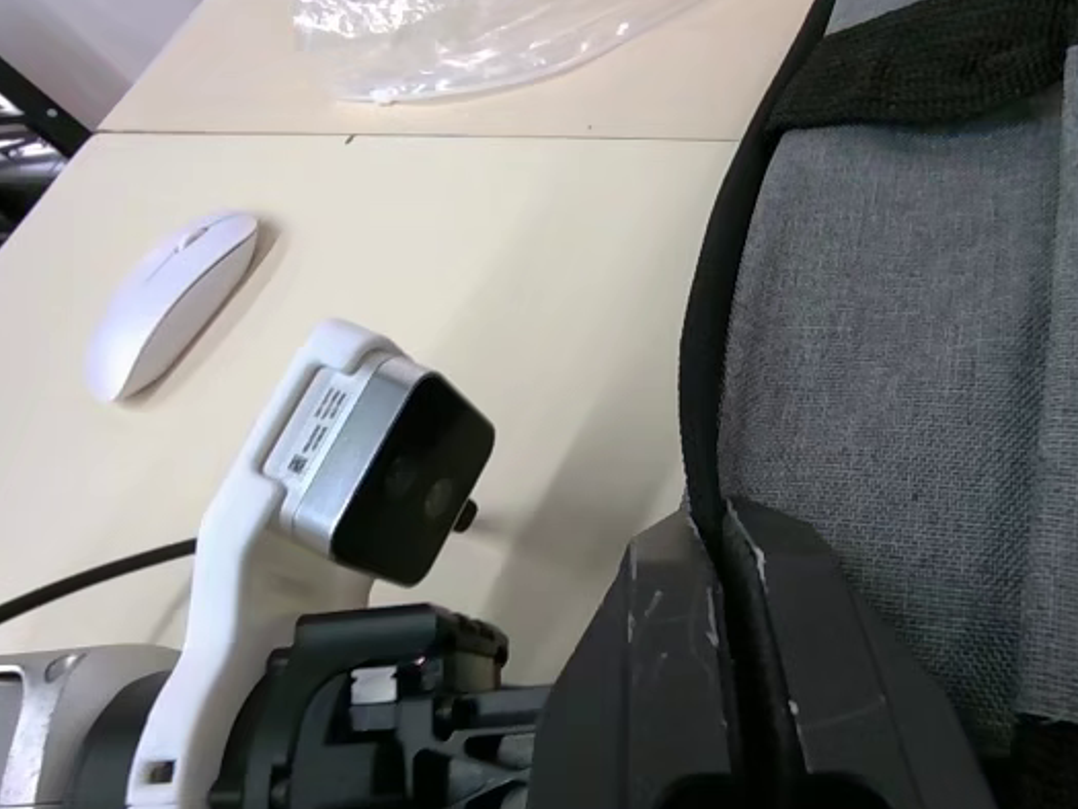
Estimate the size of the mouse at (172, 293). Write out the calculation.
Actual size ≈ 11.2 cm
Edge pixels: (90, 391), (241, 212)
Size in the image = √((241 - 90)² + (391 - 212)²) = 234 px
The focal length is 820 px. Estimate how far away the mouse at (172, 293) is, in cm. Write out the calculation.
Depth = focal length × actual size / size in the image = 820 × 11.2 / 234 = 39.2 cm
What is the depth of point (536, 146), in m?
0.345
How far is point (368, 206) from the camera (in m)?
0.379
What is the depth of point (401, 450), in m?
0.150
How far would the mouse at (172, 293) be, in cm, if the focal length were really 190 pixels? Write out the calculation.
Depth = focal length × actual size / size in the image = 190 × 11.2 / 234 = 9.1 cm
